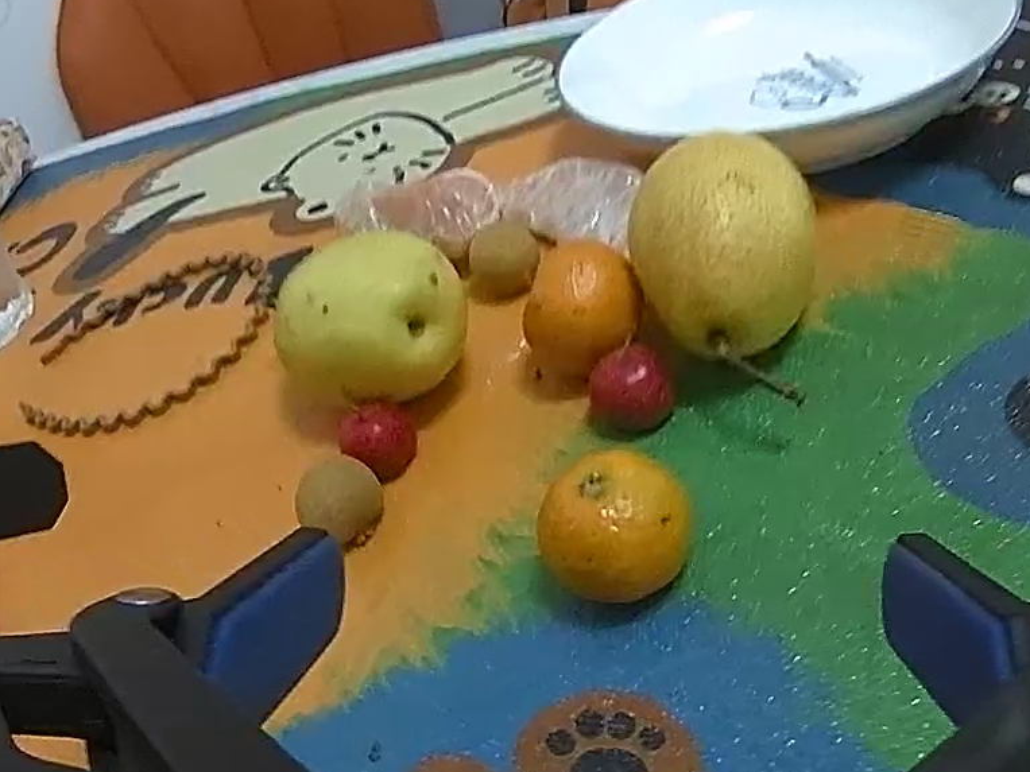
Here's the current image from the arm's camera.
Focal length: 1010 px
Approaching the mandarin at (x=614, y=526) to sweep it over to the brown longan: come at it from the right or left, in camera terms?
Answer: right
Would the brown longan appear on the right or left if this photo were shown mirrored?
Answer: right
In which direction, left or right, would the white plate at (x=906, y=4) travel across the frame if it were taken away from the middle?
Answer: right
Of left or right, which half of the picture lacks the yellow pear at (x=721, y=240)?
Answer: left
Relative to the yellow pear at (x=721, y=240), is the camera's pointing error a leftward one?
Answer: yes
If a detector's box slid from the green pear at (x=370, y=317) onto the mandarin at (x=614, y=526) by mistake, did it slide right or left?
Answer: right
